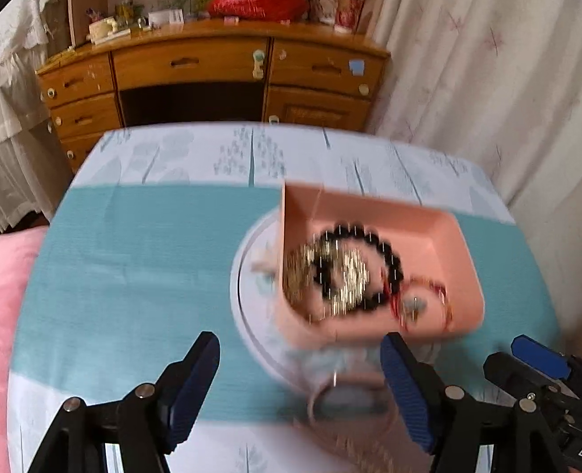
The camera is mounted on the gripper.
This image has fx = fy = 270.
The distance between the camera and the point at x=339, y=215 comes out to 0.257 m.
Looking through the camera, the point at x=76, y=146 is about 0.780 m away.
The range from the camera to the point at x=137, y=356 is 0.169 m.
The point at x=144, y=86 is farther from the camera than the point at x=246, y=191 by 0.398 m.
The point at x=92, y=332 is at a depth of 0.172 m.
